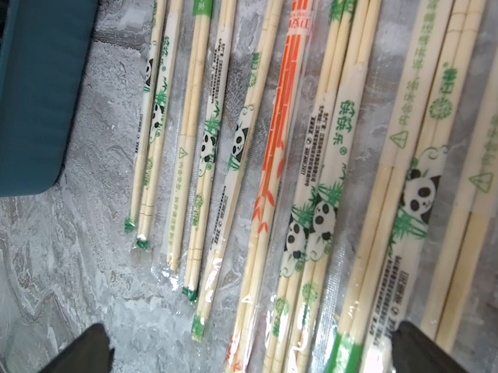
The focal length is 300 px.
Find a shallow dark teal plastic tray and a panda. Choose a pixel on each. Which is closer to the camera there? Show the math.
Shallow dark teal plastic tray: pixel (9, 103), depth ≈ 23.3 cm
Panda: pixel (325, 211), depth ≈ 13.9 cm
Compare the depths: 13.9 < 23.3
Closer to the camera: panda
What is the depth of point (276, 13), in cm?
16.4
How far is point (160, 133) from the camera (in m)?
0.21
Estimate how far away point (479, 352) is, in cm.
10.9
